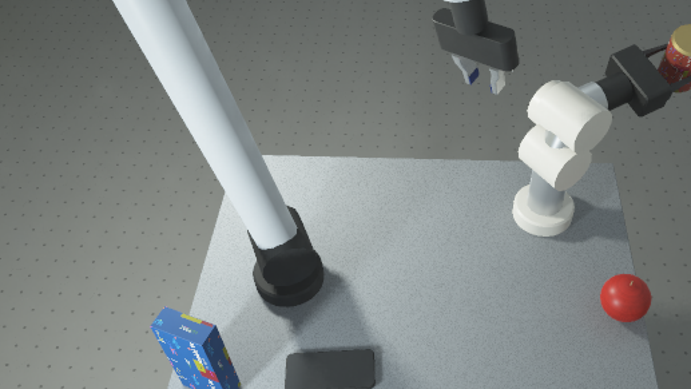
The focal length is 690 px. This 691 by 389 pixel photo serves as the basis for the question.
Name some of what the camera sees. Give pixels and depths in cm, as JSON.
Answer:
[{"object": "box", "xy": [197, 353], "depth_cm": 99.3}, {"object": "can", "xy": [686, 55], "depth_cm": 117.6}, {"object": "phone", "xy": [330, 370], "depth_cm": 111.2}]

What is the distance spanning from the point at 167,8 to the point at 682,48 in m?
0.88

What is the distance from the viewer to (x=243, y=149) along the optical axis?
0.96m

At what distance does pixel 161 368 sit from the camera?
188.3 cm

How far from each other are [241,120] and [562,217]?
25.17 inches

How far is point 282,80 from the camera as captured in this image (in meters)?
2.69

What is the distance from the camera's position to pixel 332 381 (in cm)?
109.9

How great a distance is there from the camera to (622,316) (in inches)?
43.16

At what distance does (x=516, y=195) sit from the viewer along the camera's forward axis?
1303 millimetres

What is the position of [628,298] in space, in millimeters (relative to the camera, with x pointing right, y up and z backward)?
(461, -170, -1085)

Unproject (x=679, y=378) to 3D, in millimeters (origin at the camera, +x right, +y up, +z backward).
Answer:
(874, -483, -1725)

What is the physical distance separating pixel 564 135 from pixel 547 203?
16.6 cm

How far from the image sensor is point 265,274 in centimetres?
113.7

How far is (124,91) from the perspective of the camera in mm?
2713
